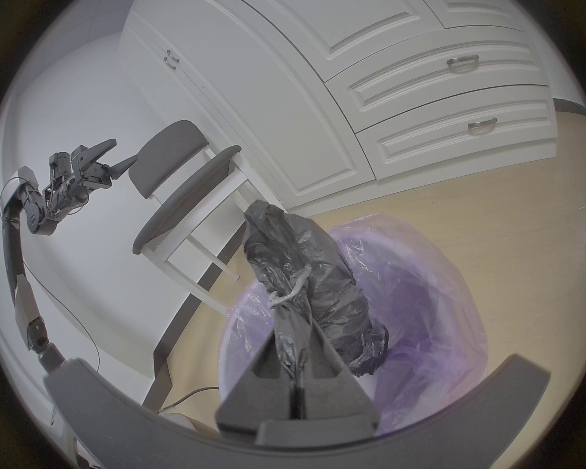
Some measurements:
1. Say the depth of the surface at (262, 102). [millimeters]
Approximately 460 millimeters.
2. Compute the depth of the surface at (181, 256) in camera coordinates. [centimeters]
Approximately 88.4 centimeters.
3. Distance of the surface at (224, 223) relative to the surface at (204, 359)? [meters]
Approximately 0.878 meters.
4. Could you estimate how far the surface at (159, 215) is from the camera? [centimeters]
Approximately 29.8 centimeters.
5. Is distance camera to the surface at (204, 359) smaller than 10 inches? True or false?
False.
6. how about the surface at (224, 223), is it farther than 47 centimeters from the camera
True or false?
True.
